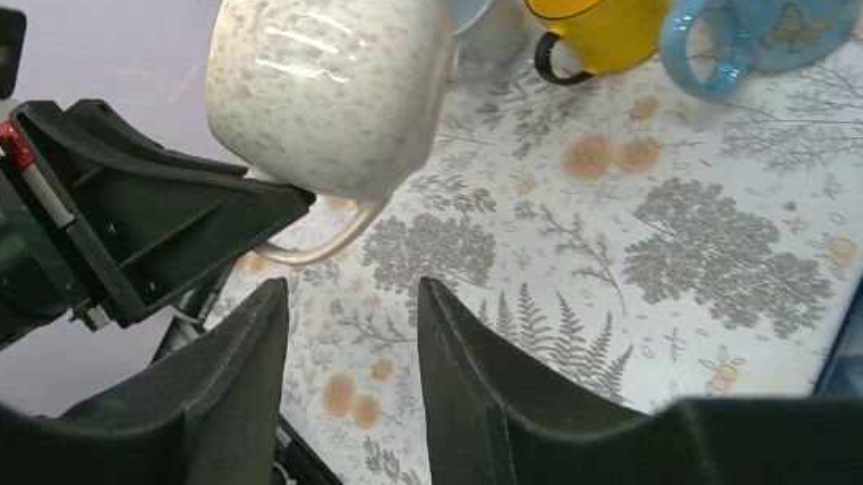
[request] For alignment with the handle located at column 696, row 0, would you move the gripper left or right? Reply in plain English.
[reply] With the gripper as reference, the handle located at column 696, row 0 sits to the right.
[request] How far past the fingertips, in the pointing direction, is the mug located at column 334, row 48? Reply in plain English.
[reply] Along the gripper's pointing direction, the mug located at column 334, row 48 lies ahead of the fingertips by 10.0 centimetres.
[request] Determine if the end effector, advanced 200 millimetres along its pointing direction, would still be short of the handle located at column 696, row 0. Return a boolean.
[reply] true
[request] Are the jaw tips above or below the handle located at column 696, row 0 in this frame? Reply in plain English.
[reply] The jaw tips appear below the handle located at column 696, row 0 in the frame.
